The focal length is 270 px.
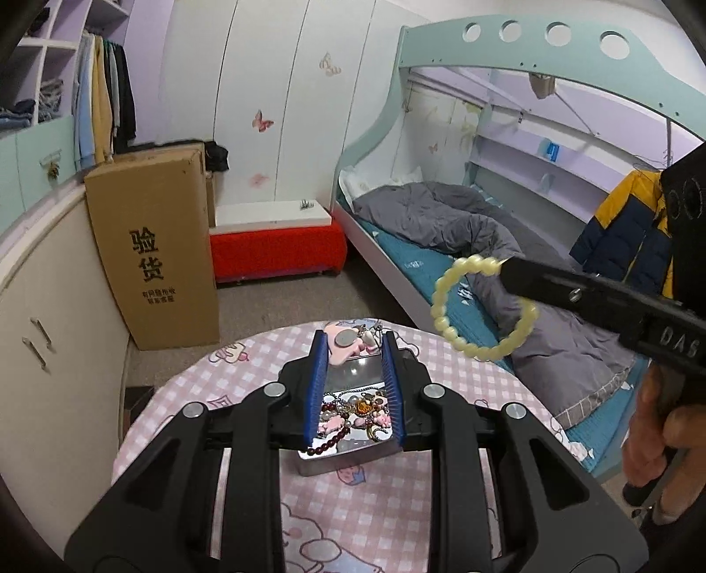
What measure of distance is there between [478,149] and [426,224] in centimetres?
120.9

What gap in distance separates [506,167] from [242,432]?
2.191 meters

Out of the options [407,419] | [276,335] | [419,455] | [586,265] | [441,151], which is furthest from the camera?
[441,151]

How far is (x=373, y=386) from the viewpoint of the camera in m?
0.307

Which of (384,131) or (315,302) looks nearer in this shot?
(315,302)

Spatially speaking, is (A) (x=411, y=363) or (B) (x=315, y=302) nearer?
(A) (x=411, y=363)

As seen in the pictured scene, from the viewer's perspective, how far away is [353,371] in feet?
0.912

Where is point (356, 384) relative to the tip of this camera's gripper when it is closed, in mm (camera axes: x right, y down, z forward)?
(2, 95, 167)

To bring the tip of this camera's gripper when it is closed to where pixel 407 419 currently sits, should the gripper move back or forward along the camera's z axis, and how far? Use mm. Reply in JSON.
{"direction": "back", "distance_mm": 59}

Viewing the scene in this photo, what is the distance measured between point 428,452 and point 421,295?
80.4cm

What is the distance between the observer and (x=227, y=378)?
28.1 cm

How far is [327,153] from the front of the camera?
1.564 m

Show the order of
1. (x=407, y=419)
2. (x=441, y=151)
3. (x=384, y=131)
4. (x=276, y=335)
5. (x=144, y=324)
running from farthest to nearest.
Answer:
(x=441, y=151)
(x=384, y=131)
(x=144, y=324)
(x=276, y=335)
(x=407, y=419)

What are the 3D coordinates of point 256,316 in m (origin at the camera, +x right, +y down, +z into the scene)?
(-0.502, 0.224, 1.310)

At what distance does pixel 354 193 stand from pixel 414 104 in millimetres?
786

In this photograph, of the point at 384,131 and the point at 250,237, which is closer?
the point at 250,237

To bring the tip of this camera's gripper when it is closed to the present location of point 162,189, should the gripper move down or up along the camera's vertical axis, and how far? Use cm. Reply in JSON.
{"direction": "up", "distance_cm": 29.8}

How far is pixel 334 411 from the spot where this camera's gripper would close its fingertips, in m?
0.187

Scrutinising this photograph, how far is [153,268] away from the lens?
80.8 cm

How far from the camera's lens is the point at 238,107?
1186mm

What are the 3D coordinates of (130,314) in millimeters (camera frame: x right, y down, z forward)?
(-939, 175, 843)

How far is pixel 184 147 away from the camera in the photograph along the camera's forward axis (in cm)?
82.2

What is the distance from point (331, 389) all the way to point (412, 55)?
5.591ft

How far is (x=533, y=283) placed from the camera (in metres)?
0.106

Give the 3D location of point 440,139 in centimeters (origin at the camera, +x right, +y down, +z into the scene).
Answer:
(63.6, -98.7, 179.9)

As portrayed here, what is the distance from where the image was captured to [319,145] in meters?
1.513

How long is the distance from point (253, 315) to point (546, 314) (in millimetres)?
1279
